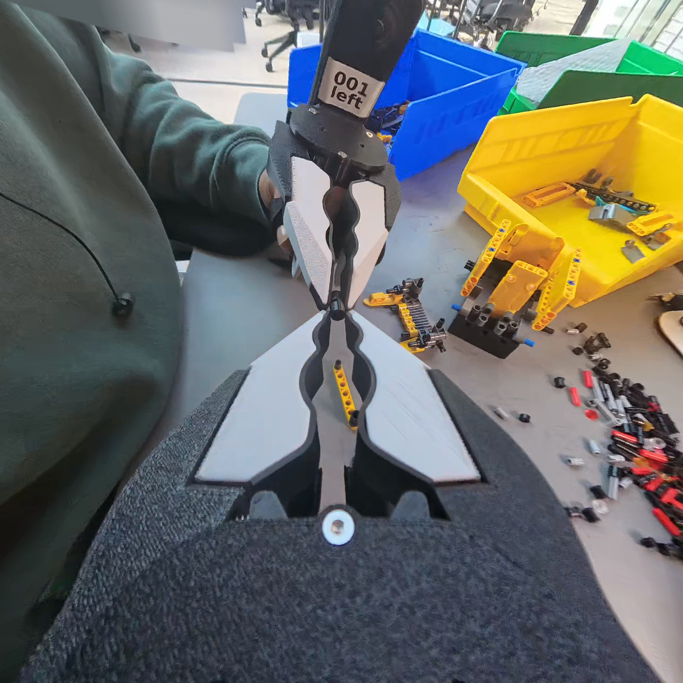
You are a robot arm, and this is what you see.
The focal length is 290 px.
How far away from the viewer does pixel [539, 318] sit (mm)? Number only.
235
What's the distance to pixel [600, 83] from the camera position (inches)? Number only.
17.4
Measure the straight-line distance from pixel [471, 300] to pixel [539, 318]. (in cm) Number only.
5.4
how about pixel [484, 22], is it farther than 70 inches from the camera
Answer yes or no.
yes
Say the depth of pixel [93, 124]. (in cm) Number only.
20.9
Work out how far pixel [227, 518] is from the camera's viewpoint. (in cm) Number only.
5.6
